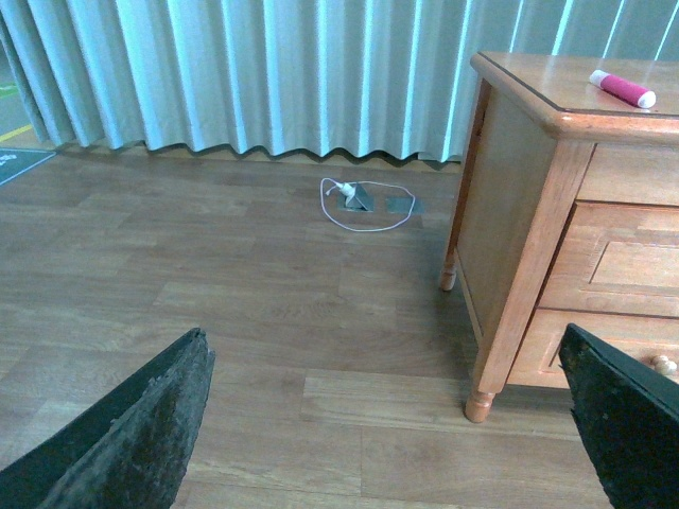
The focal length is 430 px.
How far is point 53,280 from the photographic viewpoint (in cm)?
100.9

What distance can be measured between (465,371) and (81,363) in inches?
29.04

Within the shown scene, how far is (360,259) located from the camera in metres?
1.134

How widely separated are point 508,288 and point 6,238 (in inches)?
50.86

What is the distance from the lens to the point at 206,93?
59.59 inches

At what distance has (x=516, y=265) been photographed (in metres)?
0.522

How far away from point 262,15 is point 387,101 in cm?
51.6

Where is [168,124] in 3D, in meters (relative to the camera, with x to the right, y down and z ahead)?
(-0.642, -0.511, 1.579)

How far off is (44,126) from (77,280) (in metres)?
1.013

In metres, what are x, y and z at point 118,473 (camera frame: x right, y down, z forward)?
(-0.034, 0.033, 0.064)

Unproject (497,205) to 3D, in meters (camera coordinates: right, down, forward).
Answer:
(0.233, -0.082, 0.624)

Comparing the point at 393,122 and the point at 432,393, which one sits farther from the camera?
the point at 393,122

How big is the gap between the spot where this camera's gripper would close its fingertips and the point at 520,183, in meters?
0.490

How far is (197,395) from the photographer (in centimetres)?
9.0

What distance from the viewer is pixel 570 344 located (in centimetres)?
9.4

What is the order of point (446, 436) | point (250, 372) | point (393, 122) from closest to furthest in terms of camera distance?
point (446, 436) < point (250, 372) < point (393, 122)

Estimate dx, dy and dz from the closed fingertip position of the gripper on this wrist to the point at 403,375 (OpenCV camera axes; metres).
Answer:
(0.111, 0.199, 0.699)

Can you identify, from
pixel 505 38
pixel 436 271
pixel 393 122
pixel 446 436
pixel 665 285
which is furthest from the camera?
pixel 393 122

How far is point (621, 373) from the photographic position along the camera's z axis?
7.9 cm

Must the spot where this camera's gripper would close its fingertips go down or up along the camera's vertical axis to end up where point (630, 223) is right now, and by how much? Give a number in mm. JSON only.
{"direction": "up", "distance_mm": 61}

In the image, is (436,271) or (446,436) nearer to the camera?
(446,436)

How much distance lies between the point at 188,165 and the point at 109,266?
688mm

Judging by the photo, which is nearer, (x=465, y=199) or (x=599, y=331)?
(x=599, y=331)

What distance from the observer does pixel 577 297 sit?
21.10 inches

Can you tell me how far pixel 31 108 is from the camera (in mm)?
1593

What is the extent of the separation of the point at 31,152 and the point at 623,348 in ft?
6.769

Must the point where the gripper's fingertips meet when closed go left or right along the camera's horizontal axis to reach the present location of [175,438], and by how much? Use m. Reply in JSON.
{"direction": "left", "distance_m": 0.042}
